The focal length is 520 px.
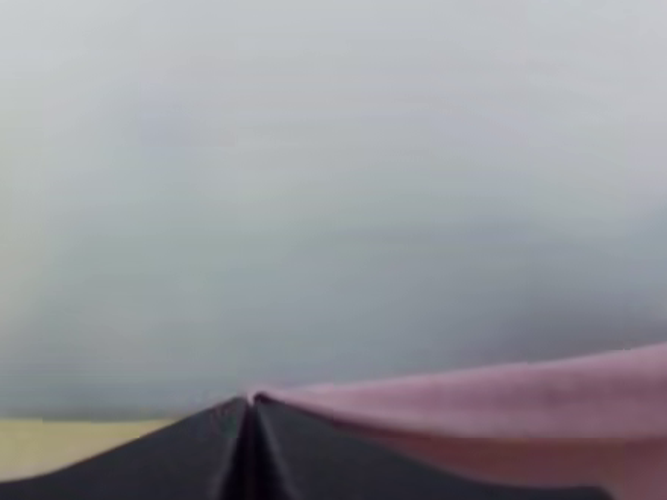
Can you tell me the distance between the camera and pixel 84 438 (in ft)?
1.32

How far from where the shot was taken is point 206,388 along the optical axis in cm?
50.2

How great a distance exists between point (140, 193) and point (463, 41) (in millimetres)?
256

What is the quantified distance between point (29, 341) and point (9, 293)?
0.06 metres

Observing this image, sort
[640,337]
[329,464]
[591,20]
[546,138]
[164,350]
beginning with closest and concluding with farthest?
1. [329,464]
2. [591,20]
3. [546,138]
4. [164,350]
5. [640,337]

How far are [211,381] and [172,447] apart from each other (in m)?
0.45

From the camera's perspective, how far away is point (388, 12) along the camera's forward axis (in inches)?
12.39

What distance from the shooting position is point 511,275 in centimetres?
47.6

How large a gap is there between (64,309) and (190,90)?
0.24m

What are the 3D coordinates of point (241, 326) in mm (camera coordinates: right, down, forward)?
(-82, 69, 463)

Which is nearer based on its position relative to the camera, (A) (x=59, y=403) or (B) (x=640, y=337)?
(A) (x=59, y=403)

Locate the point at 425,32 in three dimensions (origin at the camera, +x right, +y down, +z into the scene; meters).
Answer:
(0.065, -0.144, 0.326)

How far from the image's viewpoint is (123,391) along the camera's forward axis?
489 millimetres

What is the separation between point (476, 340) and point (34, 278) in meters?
0.43

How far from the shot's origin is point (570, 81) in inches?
14.27

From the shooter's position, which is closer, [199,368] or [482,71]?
[482,71]

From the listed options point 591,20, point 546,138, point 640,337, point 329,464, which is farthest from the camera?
point 640,337

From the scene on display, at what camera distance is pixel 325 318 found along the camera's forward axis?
1.548ft

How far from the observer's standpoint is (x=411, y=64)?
0.34 metres

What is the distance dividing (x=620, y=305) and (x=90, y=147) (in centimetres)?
55.3

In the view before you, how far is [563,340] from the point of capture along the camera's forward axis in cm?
54.5

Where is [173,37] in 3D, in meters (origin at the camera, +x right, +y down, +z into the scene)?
(-0.096, -0.136, 0.299)

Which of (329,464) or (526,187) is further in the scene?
(526,187)
